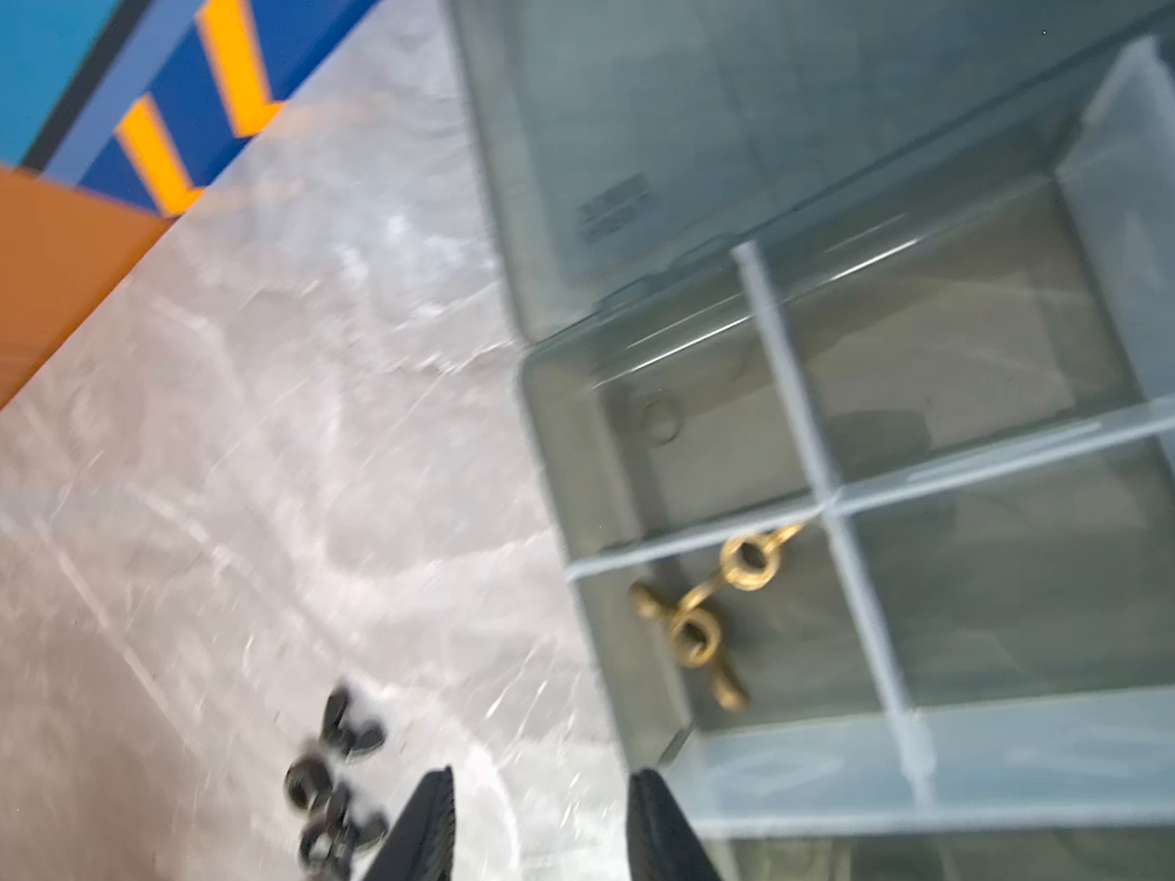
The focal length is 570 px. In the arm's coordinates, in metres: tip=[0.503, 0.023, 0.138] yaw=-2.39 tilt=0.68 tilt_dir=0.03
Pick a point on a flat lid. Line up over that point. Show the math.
Flat lid: at (624, 114)
Going straight down, the gripper lands at: (708, 626)
Error right in the picture ≈ -0.034 m
Error up in the picture ≈ 0.171 m
Picture right, in the arm's axes = (cos(yaw), sin(yaw)) = (cos(-2.39), sin(-2.39)) = (-0.731, -0.683)
Picture up, in the arm's axes = (-sin(yaw), cos(yaw)) = (0.683, -0.731)
Move = error right * picture right + error up * picture up = -0.034 * (-0.731, -0.683) + 0.171 * (0.683, -0.731) = (0.142, -0.102) m
Target = tip + move = (0.503, 0.023) + (0.142, -0.102) = (0.645, -0.079) m
Distance to move = sqrt(0.142^2 + (-0.102)^2) = 0.175 m
Lined up to begin with (within 0.02 m)? 0.175 >= 0.02, so no
